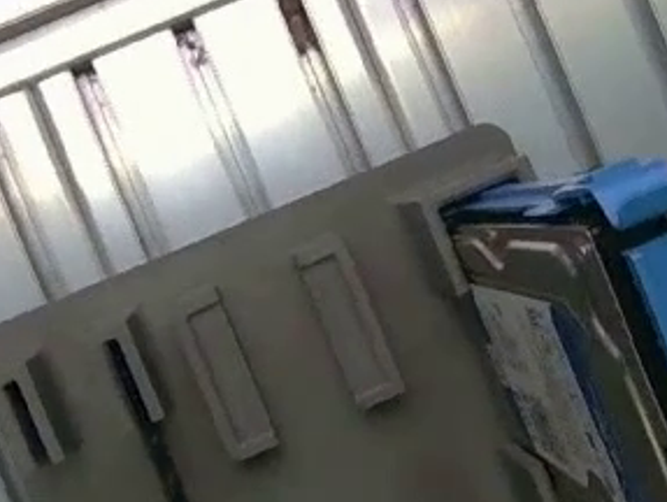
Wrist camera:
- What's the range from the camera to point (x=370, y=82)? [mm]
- Around 339 millimeters
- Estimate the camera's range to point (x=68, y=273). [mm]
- Around 329 millimeters
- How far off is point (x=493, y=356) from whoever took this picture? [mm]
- Around 314 millimeters
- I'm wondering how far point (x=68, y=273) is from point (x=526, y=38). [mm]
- Around 190 millimeters
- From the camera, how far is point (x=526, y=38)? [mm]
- Around 348 millimeters
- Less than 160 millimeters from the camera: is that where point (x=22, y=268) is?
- Nope
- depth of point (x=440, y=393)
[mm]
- Around 333 millimeters
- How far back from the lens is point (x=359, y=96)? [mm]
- Around 338 millimeters
